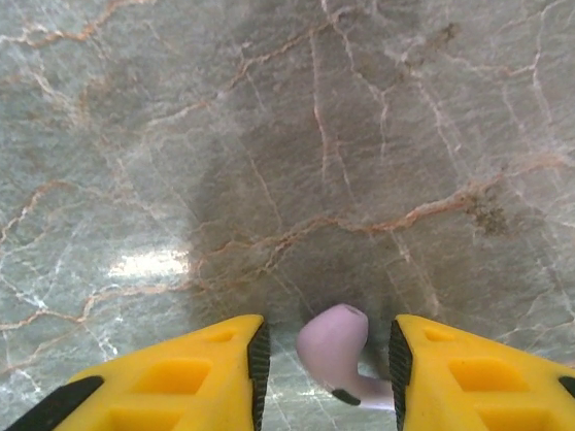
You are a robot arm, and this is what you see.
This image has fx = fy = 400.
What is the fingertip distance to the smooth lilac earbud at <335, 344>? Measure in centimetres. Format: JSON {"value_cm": 1.0}
